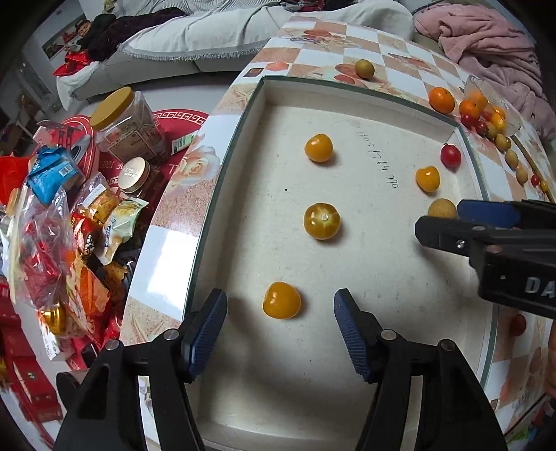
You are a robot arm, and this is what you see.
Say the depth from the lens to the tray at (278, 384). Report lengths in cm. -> I'd estimate 11.5 centimetres.
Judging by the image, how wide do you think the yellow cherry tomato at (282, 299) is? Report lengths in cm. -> I'd put it at 2.2 centimetres.
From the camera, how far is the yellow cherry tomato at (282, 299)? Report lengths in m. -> The depth is 0.113 metres.
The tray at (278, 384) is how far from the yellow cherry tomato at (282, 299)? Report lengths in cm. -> My estimate is 6.1 centimetres.
